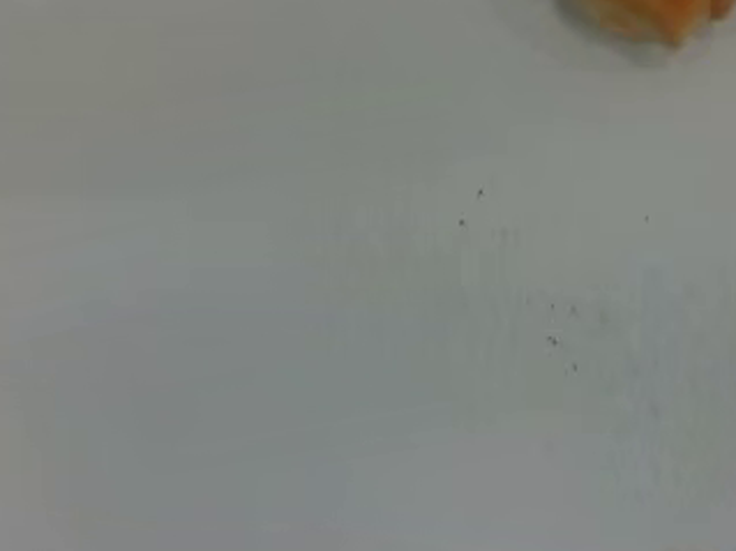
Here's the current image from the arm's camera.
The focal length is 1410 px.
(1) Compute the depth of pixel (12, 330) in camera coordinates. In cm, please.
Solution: 38.6
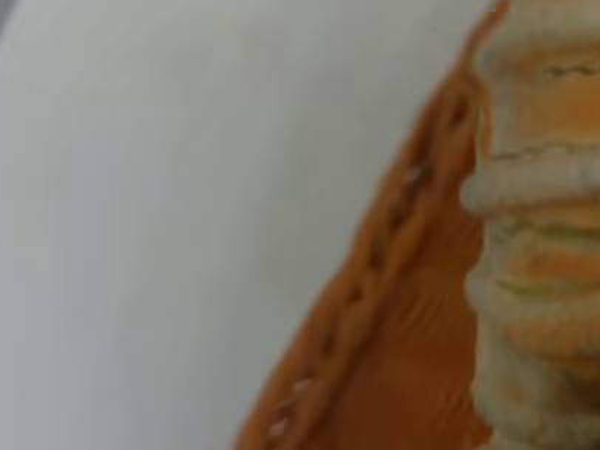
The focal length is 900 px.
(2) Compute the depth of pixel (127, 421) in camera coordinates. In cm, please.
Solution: 33.4
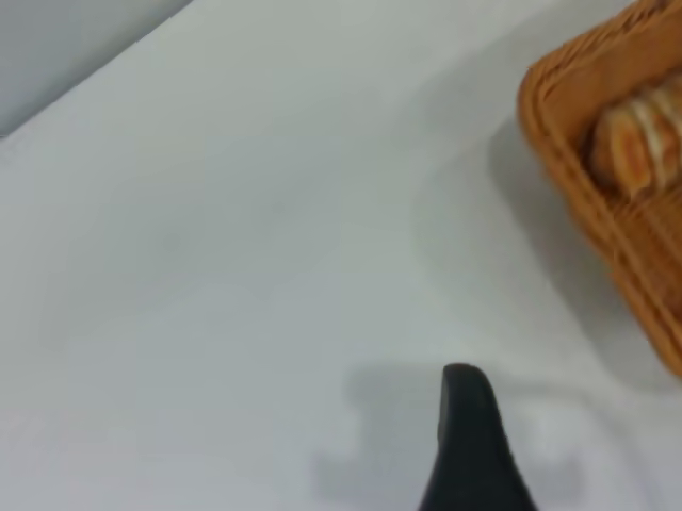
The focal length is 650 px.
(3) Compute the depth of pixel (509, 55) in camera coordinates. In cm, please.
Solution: 45.1
